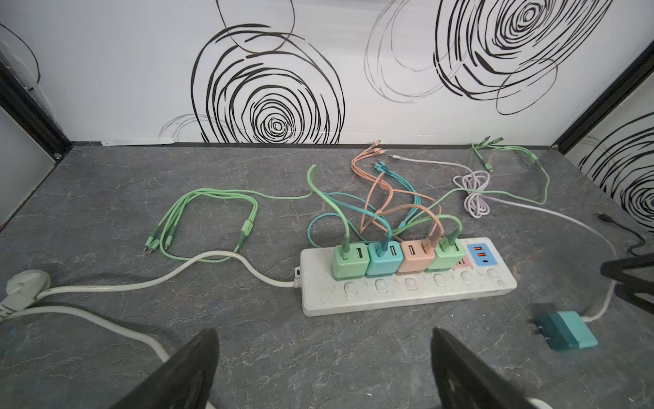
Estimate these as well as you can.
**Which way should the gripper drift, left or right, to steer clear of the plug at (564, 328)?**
left

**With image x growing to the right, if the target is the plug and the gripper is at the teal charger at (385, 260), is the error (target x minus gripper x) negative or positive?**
positive

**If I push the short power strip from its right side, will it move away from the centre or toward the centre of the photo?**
toward the centre

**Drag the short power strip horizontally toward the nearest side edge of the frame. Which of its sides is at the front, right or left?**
right

